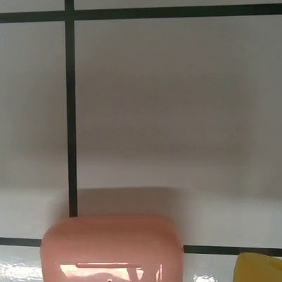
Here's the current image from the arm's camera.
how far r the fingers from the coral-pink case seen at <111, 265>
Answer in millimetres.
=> 17
